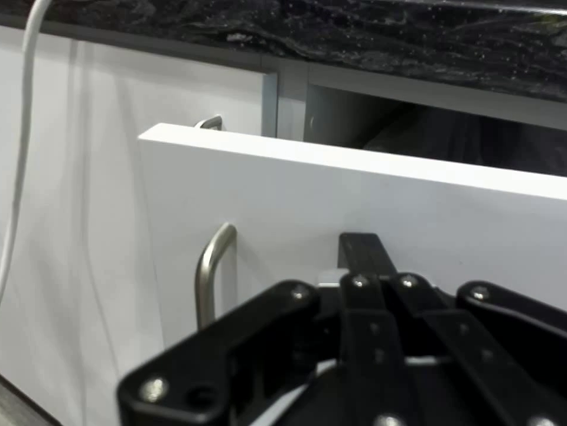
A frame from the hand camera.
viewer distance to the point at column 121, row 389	8.4 cm
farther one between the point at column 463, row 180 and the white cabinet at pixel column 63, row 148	the white cabinet at pixel column 63, row 148
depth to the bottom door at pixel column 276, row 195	17.2 cm
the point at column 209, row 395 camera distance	8.7 cm
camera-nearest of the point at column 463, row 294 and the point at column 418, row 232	the point at column 463, row 294
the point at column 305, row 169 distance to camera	16.4 cm
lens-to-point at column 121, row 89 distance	35.5 cm
